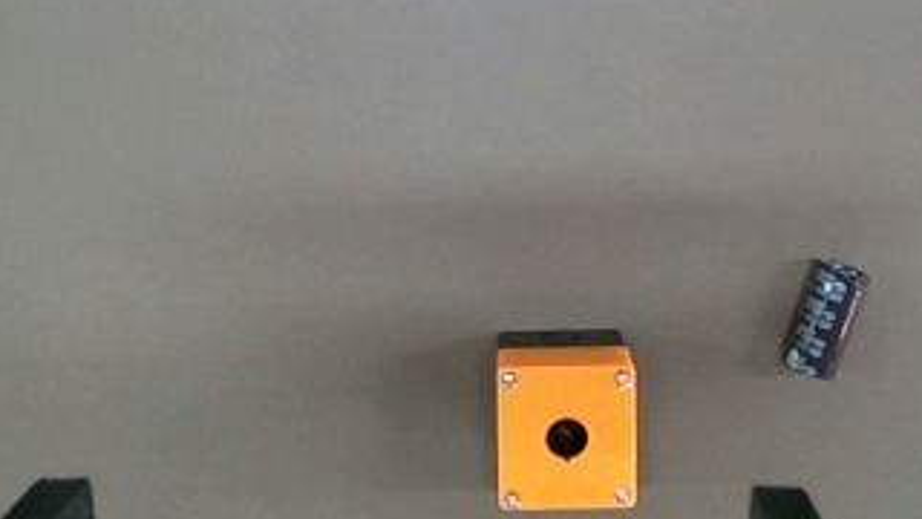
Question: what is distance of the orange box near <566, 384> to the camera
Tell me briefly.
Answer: Looks like 580 mm.

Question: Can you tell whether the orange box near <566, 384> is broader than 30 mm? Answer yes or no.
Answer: yes

